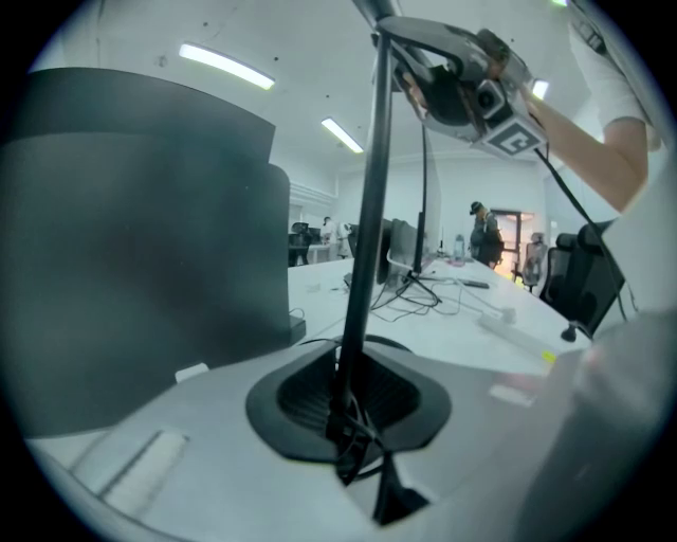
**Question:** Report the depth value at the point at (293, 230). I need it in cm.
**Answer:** About 256.1 cm.

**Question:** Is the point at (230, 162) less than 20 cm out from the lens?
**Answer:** Yep.

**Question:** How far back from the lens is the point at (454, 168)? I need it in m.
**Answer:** About 2.786 m.

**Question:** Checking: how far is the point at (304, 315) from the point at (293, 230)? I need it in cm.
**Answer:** About 243.1 cm.

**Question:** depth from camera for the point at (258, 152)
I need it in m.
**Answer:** About 0.302 m.

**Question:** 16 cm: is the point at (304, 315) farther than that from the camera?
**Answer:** Yep.

